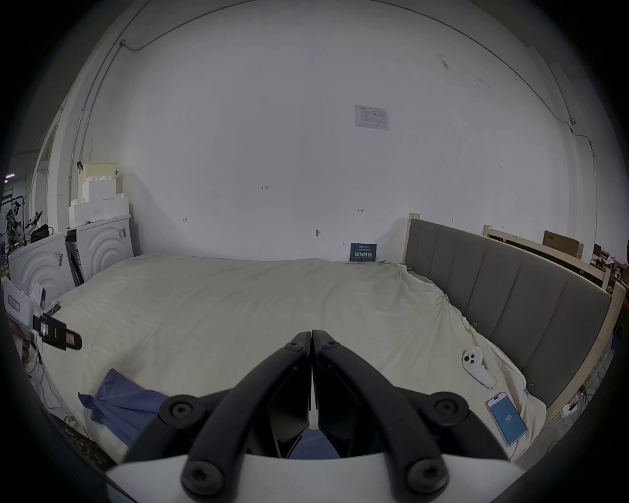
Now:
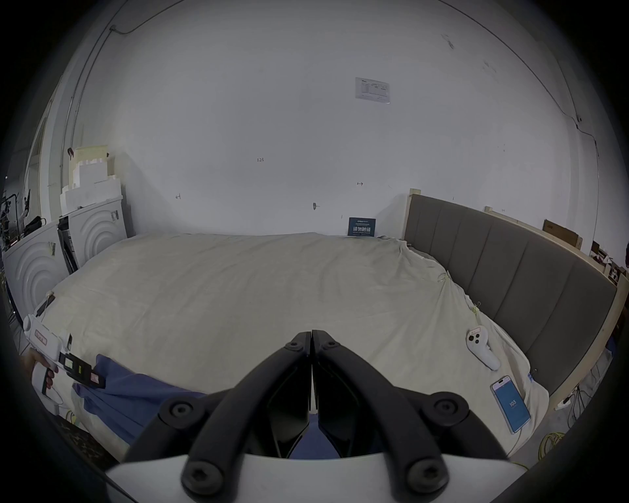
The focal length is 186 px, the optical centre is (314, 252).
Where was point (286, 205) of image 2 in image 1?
[290, 231]
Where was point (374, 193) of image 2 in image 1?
[374, 219]
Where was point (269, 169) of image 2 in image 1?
[273, 196]
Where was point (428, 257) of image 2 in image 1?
[427, 281]
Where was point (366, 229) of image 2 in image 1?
[367, 254]
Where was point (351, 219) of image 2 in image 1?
[352, 245]
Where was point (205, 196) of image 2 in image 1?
[211, 221]
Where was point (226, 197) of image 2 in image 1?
[232, 222]
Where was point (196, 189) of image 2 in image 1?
[203, 213]
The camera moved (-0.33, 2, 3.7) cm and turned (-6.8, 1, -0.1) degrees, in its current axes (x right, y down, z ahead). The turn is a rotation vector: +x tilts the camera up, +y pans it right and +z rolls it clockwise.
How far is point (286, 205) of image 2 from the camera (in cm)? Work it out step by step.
Same point in image 1: (290, 231)
Lens distortion: small
Corrected for the turn = (290, 231) rotated by (6.8, -1, 0.1) degrees = (286, 208)
Parallax in y = 208 − 205 = 3 px, too small to triangulate
Depth by eye ≈ 111.0 cm
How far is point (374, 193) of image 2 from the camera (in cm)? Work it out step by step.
Same point in image 1: (374, 219)
Lens distortion: small
Corrected for the turn = (374, 219) rotated by (6.8, -1, 0.1) degrees = (372, 196)
Parallax in y = 196 − 193 = 3 px, too small to triangulate
Depth by eye ≈ 108.8 cm
